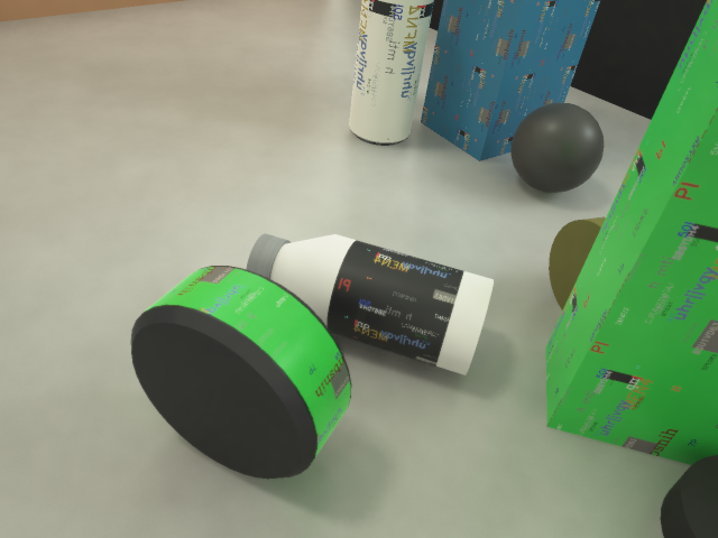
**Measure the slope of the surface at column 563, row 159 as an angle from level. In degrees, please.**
77 degrees

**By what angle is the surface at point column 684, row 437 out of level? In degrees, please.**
90 degrees

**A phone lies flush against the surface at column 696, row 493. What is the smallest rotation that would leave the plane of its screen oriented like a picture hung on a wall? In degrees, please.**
90 degrees

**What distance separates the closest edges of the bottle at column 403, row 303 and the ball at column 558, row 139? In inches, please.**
6.0 inches

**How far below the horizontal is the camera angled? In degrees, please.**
39 degrees

